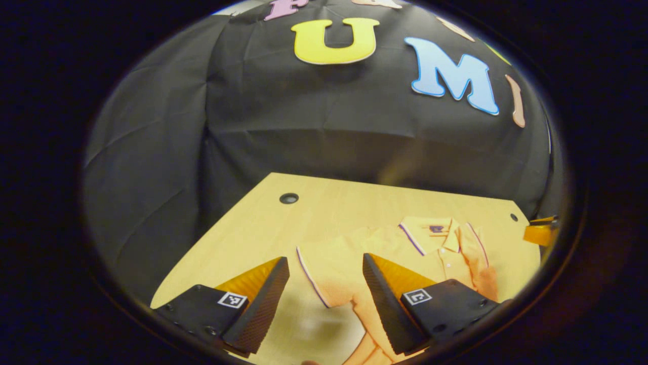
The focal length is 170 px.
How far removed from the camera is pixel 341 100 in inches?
18.29

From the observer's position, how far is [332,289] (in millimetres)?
207

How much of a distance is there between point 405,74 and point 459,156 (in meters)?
0.376

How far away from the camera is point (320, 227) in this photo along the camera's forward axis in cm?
35.6

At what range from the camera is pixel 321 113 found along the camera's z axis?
49.6cm

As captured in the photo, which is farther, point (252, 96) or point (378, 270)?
point (252, 96)

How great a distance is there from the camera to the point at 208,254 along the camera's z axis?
0.838 ft

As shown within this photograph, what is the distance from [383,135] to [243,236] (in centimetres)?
51.2

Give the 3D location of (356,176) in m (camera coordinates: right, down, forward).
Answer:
(0.115, -0.035, 0.551)

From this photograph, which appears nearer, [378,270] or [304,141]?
[378,270]

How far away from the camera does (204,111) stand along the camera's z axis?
598 millimetres

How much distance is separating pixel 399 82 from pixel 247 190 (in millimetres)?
822

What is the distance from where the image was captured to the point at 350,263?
26.2 cm

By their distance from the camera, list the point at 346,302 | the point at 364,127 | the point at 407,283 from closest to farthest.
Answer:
the point at 407,283, the point at 346,302, the point at 364,127

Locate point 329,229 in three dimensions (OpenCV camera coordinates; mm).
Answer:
(15, 112, 351)

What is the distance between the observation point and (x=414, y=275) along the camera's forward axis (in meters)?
0.091

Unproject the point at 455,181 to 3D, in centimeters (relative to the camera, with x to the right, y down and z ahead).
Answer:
(49.4, -1.6, 45.3)

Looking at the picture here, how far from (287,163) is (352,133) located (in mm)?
271

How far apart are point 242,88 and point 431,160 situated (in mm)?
809

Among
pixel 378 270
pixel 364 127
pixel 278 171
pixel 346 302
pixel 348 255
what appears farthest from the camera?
pixel 278 171

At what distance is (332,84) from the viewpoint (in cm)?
45.0

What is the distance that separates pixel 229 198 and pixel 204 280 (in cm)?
66.2

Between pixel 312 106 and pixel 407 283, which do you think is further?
pixel 312 106
